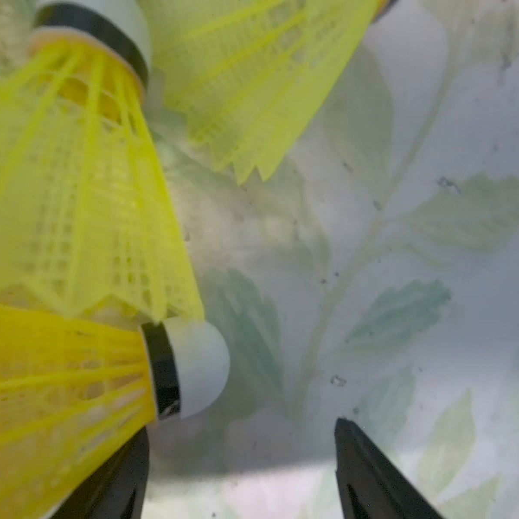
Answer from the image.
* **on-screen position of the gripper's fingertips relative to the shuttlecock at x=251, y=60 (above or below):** below
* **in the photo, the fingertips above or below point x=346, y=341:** below
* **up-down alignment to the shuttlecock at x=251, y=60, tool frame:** 0.101 m up
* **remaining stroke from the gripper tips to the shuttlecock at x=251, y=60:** 0.048 m
